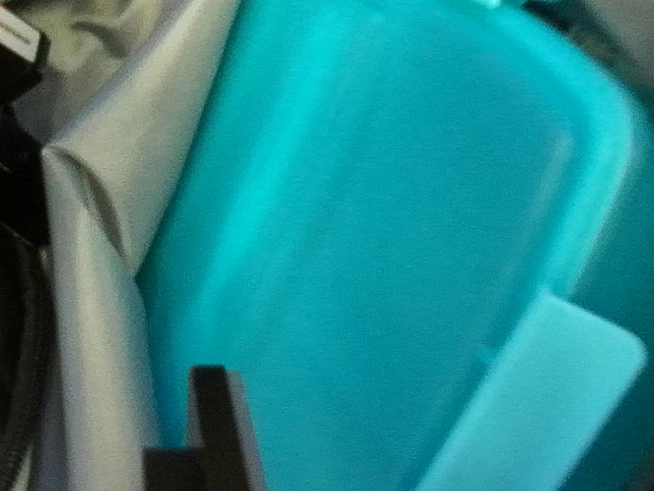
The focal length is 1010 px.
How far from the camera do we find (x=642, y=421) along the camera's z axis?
9.46 inches

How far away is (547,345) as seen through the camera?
0.698 ft

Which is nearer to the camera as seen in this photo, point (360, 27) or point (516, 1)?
point (516, 1)

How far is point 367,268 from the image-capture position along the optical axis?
256mm

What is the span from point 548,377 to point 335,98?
0.328ft

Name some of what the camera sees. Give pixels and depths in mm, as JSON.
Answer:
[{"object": "lunch box", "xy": [401, 195], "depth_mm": 252}]

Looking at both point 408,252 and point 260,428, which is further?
point 260,428

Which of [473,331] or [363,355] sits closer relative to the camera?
[473,331]

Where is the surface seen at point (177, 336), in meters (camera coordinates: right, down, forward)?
(-0.046, 0.028, 0.308)

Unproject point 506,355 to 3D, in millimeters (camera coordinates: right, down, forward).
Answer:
(35, 23, 217)

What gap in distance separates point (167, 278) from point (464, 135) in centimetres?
11.4

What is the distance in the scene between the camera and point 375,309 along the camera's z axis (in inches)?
9.91

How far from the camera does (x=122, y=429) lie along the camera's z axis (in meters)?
0.27

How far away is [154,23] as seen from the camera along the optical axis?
0.30 metres

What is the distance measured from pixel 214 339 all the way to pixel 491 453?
4.17 inches

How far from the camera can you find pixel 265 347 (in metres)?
0.28

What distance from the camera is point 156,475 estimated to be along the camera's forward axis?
12.8cm

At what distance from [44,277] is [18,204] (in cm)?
2.4
